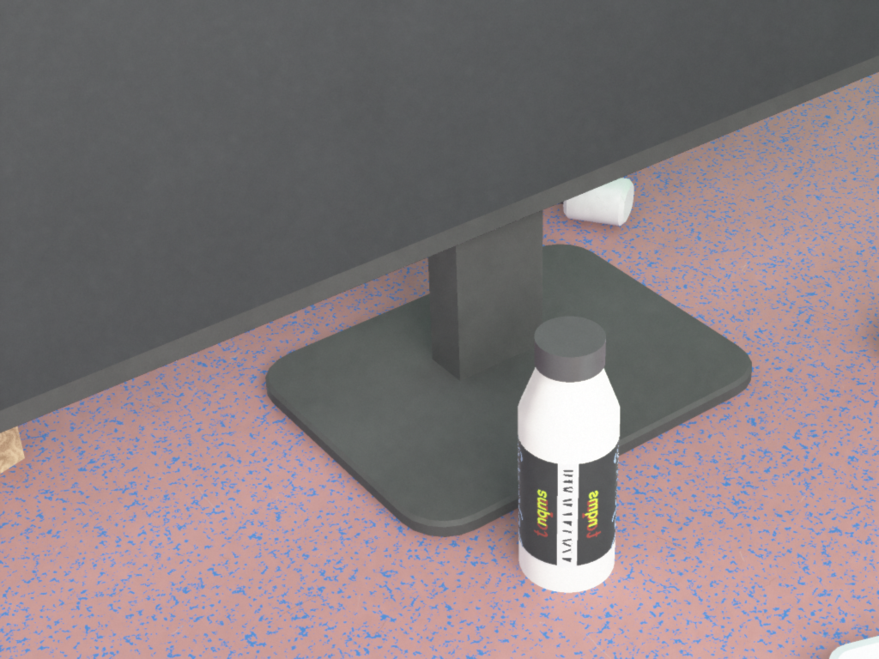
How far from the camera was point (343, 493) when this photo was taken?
0.801 m

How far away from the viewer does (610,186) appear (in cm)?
98.9

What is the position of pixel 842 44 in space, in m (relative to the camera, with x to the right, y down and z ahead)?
(0.222, -0.157, 0.902)

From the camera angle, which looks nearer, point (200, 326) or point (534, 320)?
point (200, 326)

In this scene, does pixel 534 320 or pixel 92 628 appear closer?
pixel 92 628

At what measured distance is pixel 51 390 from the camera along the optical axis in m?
0.692

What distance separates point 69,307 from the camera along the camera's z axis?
0.677 m

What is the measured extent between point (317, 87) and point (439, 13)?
0.067 meters

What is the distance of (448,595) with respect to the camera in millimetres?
740

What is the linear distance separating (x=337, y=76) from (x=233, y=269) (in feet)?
0.315

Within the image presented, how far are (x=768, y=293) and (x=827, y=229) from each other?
81 mm

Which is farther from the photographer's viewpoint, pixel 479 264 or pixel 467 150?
pixel 479 264

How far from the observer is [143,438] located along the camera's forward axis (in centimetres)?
84.2

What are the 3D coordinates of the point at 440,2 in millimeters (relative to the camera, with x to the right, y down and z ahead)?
(1, -144, 720)

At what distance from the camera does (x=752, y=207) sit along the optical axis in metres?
1.011

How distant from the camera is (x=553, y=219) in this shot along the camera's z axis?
1007 mm

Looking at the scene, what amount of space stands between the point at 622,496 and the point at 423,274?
0.740 feet

